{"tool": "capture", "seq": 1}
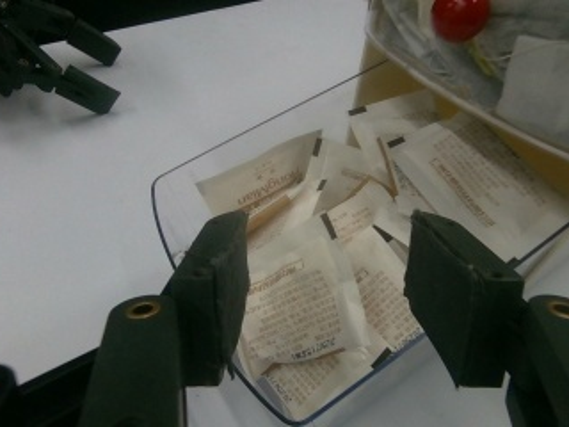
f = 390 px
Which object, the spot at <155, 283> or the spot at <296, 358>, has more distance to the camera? The spot at <155, 283>, I'd say.
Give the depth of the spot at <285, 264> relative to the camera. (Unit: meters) The spot at <285, 264> sits about 0.150 metres away.
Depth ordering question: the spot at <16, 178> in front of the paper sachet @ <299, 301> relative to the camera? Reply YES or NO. NO.
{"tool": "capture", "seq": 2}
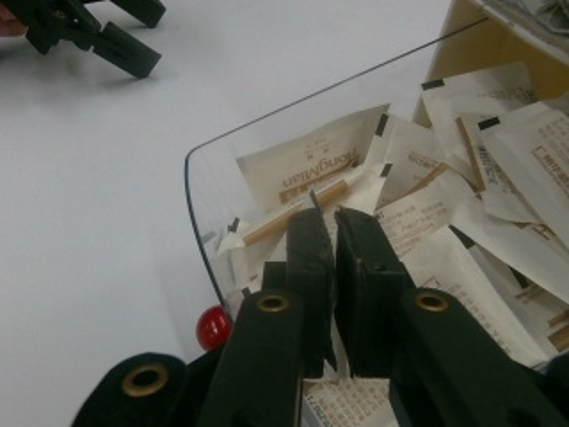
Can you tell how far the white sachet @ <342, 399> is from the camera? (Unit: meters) It's roughly 0.125 metres from the lens.
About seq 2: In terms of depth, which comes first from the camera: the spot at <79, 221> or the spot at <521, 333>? The spot at <521, 333>.
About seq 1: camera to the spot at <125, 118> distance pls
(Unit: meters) Depth: 0.305 metres.
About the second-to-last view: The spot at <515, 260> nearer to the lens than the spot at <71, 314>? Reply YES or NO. YES.
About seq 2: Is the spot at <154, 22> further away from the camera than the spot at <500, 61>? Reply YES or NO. YES.
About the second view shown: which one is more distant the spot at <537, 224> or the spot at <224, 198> That would be the spot at <224, 198>.
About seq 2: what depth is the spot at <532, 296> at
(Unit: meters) That's 0.117 metres.
